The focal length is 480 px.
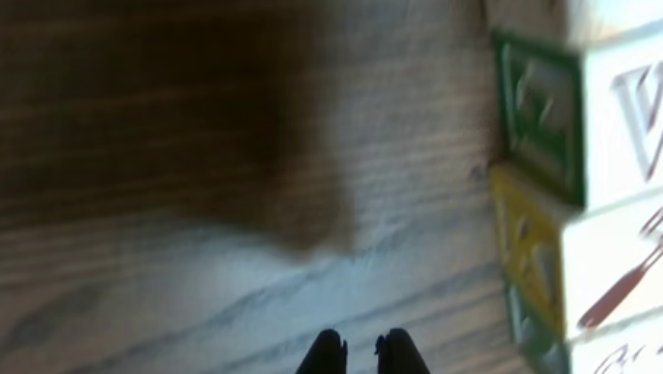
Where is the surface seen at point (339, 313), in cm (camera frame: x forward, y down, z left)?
(11.9, 3.2, -0.2)

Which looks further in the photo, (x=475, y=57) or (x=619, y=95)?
(x=475, y=57)

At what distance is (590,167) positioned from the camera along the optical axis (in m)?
0.075

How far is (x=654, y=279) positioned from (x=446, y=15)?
0.066 m

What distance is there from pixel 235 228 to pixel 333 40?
0.045 meters

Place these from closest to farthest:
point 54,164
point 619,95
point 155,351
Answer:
point 619,95
point 54,164
point 155,351

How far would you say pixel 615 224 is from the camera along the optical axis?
0.267ft

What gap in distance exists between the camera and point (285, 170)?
10.0 centimetres

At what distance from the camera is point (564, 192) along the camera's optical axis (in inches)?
3.34

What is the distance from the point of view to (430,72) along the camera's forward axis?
0.096 meters

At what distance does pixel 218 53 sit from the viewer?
88mm

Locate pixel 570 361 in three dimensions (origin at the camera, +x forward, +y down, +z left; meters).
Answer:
(0.096, 0.036, -0.050)

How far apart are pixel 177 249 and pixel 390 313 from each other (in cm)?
5.5

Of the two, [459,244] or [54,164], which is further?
[459,244]

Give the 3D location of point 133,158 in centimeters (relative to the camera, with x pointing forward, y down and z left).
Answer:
(9.4, -0.6, 3.8)

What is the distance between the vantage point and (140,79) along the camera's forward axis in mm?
88

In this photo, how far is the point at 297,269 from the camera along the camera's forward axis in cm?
11.1

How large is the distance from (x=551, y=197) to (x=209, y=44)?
0.229 ft

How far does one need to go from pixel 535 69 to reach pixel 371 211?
46 millimetres

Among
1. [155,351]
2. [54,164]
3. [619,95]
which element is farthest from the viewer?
[155,351]

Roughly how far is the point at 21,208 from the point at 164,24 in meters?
0.046

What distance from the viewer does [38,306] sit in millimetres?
105

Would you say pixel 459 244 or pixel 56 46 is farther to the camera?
pixel 459 244
